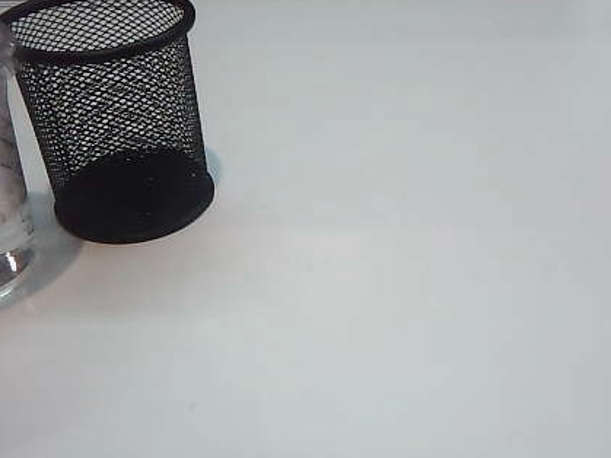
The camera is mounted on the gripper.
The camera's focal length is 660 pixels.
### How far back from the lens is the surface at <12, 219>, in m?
0.288

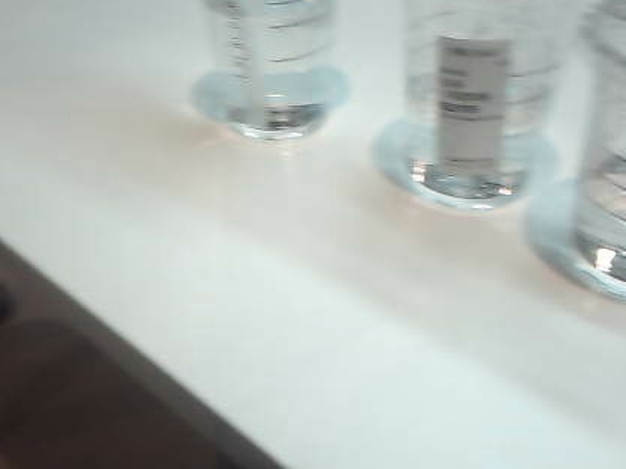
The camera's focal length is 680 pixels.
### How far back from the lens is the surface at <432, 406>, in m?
0.251

